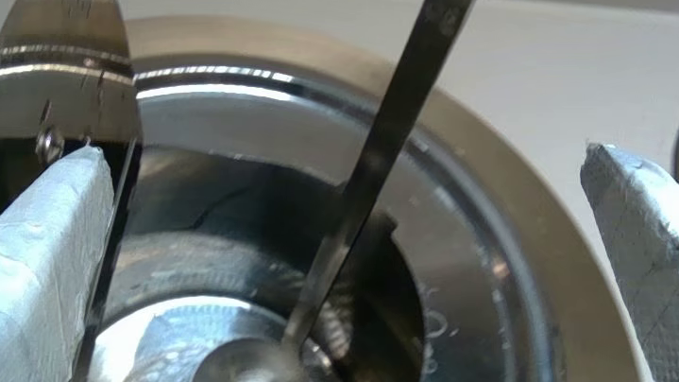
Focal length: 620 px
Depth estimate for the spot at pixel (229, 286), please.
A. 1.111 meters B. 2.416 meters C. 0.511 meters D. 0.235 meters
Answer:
D.
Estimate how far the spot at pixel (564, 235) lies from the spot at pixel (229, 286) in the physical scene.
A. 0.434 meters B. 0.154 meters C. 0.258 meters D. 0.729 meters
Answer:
B.
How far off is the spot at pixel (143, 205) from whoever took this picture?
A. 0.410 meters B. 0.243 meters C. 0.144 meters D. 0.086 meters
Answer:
B.
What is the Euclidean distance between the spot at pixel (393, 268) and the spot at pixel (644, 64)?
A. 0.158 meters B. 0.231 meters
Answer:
B.
